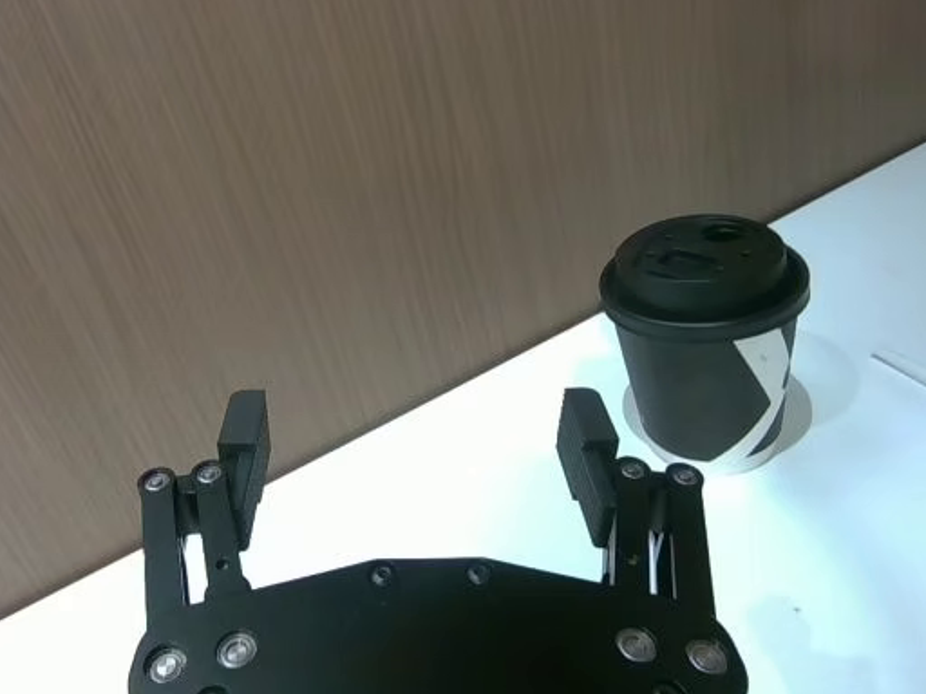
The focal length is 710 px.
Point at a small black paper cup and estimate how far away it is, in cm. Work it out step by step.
Position in the image: (706, 291)
Endpoints: (614, 320), (791, 357)
Span in the image = √((791 - 614)² + (357 - 320)²) = 181 px
True span ≈ 7.8 cm
Distance from the camera = focal length × true span / span in the image = 710 × 7.8 / 181 = 30.6 cm
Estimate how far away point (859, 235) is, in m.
0.492
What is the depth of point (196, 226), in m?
0.363
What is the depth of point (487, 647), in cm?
11.3
